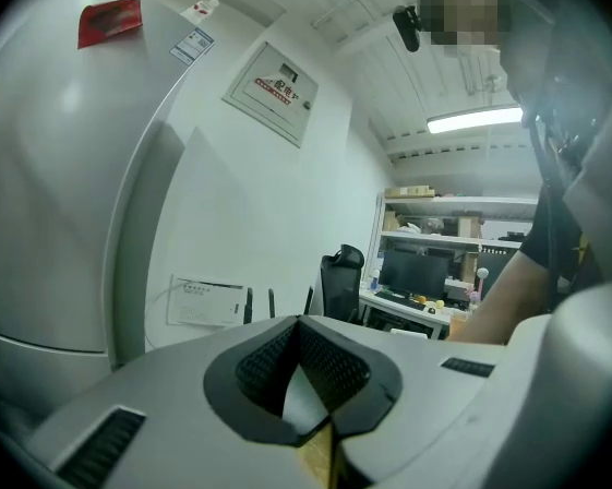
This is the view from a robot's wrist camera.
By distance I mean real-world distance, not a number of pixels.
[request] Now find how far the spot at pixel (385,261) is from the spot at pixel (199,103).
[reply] 1.820 m
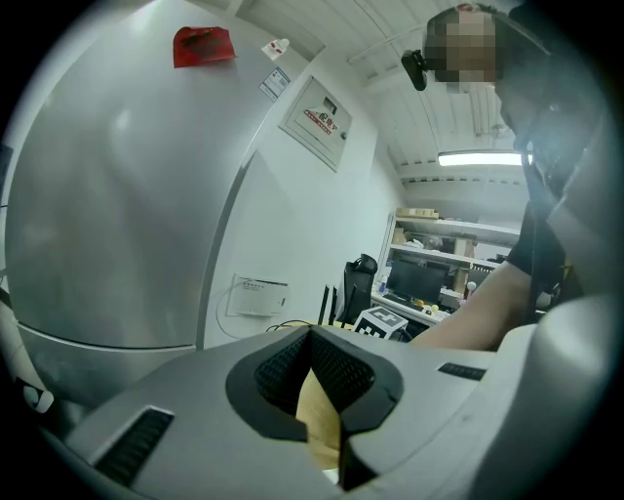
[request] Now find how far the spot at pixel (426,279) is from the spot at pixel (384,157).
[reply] 1.686 m
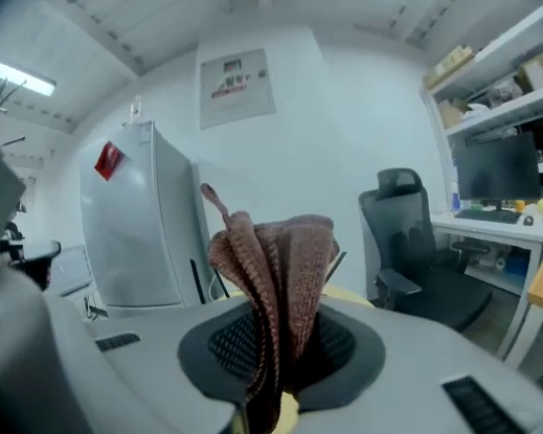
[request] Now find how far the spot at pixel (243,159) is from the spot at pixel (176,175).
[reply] 0.390 m
